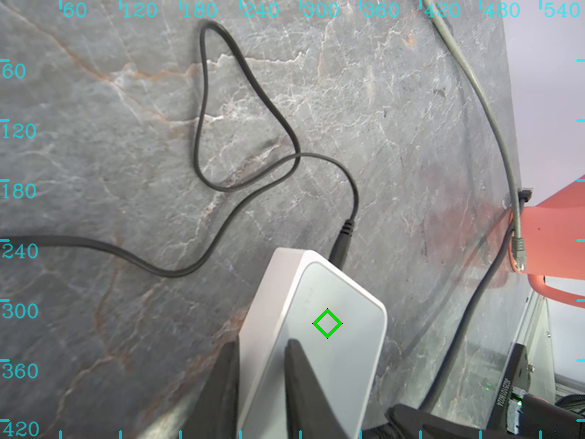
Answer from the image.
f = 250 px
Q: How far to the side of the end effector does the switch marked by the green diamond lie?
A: Right: 3.1 cm.
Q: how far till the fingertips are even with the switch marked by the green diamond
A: 1.4 cm.
